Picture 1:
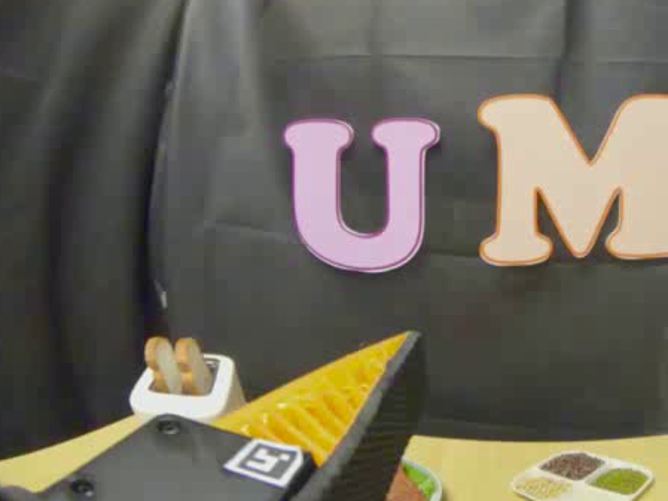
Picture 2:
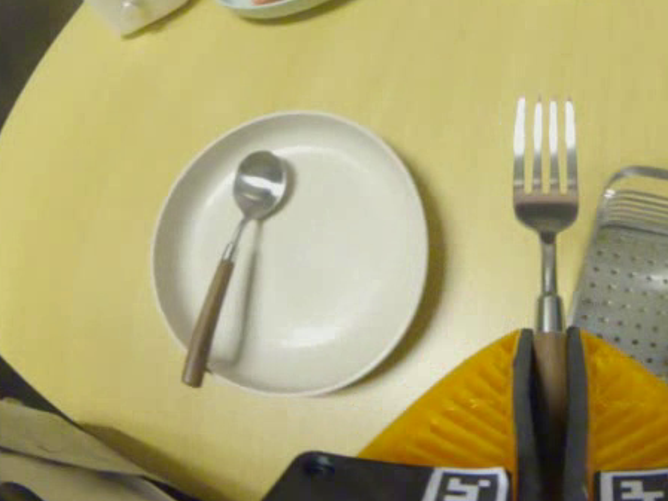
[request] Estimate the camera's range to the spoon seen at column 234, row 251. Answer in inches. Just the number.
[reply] 13.9
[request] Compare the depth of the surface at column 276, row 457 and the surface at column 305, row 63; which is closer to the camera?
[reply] surface at column 276, row 457
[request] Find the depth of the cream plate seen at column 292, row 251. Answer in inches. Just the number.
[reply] 14.1
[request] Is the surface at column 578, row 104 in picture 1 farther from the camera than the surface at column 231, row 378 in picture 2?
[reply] Yes
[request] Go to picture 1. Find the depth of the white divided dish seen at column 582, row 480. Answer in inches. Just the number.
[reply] 21.8
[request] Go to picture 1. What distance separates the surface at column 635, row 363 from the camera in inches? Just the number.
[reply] 26.4
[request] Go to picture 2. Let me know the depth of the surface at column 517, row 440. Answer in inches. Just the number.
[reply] 3.6
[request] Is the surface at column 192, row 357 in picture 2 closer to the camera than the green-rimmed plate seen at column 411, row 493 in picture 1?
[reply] Yes
